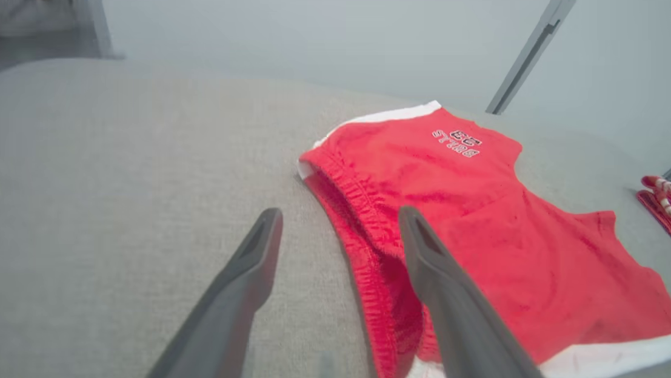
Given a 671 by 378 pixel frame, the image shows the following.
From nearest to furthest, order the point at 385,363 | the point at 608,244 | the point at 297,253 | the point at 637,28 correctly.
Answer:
the point at 385,363 < the point at 297,253 < the point at 608,244 < the point at 637,28

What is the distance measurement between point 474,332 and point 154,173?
265mm

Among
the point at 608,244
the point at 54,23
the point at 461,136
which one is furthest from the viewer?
the point at 54,23

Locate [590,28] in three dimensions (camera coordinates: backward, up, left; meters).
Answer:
(-0.737, 0.427, -0.678)

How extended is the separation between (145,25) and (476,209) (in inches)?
30.95

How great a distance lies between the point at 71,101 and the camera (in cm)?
30.5

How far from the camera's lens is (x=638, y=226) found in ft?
1.167

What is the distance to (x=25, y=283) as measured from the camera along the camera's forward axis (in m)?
0.174

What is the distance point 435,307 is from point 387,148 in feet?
0.838

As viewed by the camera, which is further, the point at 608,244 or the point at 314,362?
the point at 608,244

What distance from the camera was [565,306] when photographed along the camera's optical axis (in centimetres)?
22.8

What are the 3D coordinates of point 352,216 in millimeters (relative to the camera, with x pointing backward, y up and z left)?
(-250, -23, -15)

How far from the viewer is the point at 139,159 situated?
0.852 ft

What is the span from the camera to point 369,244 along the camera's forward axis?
8.85 inches

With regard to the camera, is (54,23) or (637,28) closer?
(637,28)

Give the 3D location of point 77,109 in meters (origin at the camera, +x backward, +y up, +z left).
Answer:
(-0.296, 0.079, 0.257)

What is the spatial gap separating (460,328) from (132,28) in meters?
0.872

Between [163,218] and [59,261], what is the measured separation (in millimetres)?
65

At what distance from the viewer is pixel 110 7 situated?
642mm

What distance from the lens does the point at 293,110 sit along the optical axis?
373mm

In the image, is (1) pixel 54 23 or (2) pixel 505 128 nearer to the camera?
(2) pixel 505 128

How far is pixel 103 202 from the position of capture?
0.222m

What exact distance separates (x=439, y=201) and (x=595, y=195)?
0.279m
